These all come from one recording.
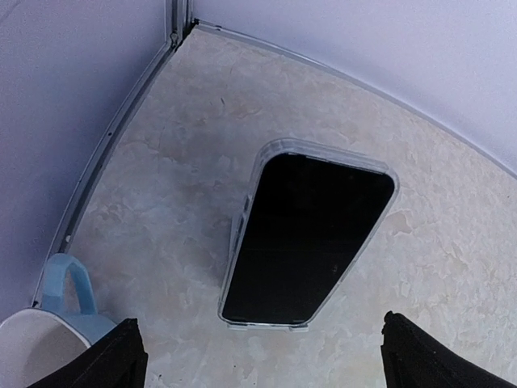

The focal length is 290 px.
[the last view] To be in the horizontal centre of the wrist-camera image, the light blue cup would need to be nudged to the right.
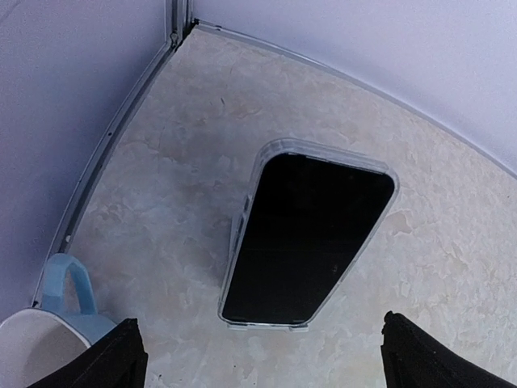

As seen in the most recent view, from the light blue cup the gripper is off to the right.
